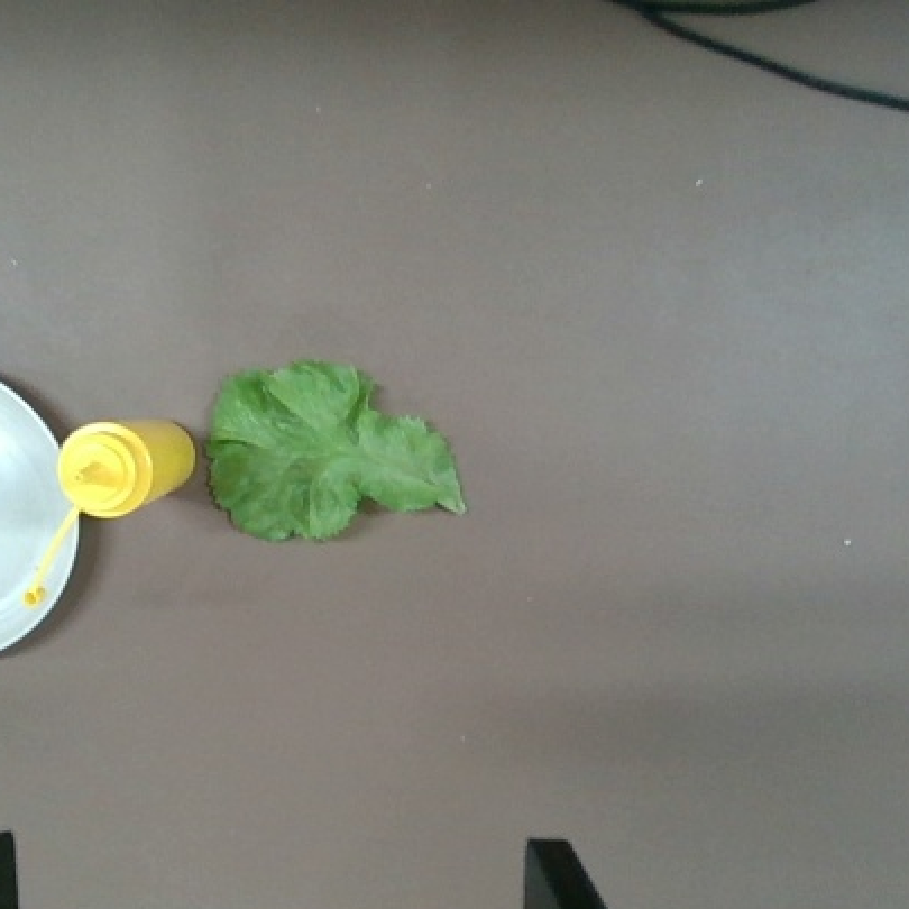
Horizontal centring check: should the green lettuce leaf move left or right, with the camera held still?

Right

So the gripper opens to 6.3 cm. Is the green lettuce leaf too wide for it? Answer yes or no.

Yes

